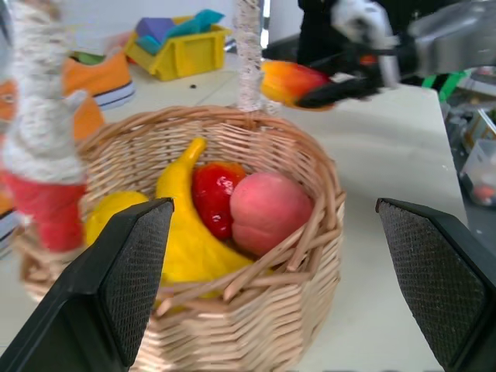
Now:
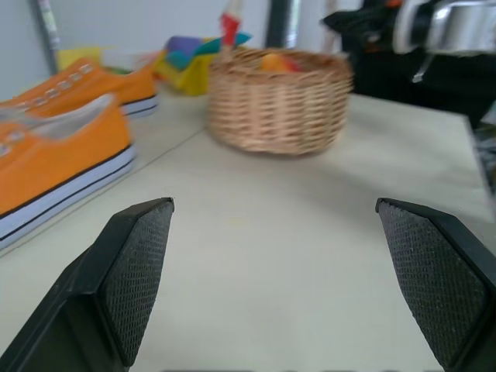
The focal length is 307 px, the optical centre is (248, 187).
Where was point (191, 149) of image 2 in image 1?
hidden
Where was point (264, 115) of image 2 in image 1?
hidden
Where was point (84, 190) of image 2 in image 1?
hidden
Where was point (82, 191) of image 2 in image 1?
hidden
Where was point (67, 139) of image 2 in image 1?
hidden
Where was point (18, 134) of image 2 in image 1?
out of view
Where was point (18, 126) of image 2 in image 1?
out of view
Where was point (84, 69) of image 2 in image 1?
hidden
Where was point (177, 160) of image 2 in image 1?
hidden
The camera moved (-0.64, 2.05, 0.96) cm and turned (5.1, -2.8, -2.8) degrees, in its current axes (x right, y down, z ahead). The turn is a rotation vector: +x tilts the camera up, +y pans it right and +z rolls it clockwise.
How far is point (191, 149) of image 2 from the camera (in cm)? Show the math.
In image 1: hidden, so can't triangulate
Estimated depth ≈ 41.7 cm
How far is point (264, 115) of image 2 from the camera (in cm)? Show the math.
In image 1: hidden, so can't triangulate
Estimated depth ≈ 36.8 cm
